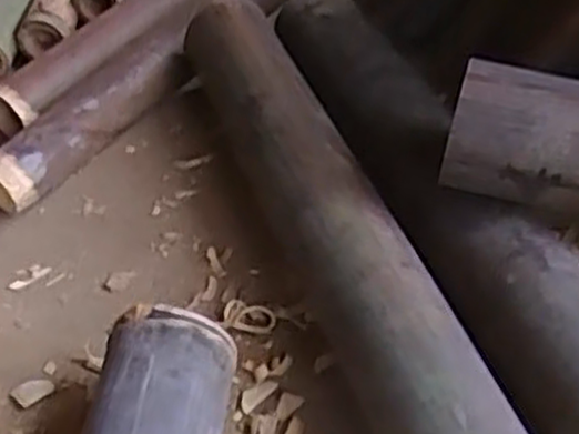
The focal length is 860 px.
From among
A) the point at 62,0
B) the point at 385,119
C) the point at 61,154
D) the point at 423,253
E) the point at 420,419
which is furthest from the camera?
the point at 62,0

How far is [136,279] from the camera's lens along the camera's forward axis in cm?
64.4

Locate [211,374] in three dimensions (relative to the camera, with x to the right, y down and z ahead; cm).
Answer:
(-4.6, 9.2, 50.0)

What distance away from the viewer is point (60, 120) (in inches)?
27.99

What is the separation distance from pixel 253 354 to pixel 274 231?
9.0 cm

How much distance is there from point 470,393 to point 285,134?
9.55 inches

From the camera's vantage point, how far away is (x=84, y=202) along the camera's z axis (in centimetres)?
71.4

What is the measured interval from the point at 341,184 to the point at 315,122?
71mm

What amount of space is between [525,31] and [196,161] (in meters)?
0.28

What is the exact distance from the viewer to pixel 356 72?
0.67 m

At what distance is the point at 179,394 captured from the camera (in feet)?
1.58

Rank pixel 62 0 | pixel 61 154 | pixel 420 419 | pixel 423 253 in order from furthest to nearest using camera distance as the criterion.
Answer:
pixel 62 0, pixel 61 154, pixel 423 253, pixel 420 419

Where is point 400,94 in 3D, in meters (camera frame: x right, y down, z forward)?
(0.082, -0.090, 0.636)

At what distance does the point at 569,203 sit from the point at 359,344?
150 mm

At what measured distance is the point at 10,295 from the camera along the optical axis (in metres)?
0.64

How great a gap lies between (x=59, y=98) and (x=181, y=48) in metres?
0.12

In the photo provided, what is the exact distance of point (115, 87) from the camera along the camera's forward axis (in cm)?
74.3

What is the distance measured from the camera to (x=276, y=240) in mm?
611

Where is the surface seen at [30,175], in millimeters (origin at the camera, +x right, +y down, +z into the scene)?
(-207, -33, 684)

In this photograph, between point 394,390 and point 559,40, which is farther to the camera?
point 559,40

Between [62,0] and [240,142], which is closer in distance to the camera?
[240,142]

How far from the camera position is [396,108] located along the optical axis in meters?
0.63

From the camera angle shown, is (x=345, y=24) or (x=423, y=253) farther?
(x=345, y=24)
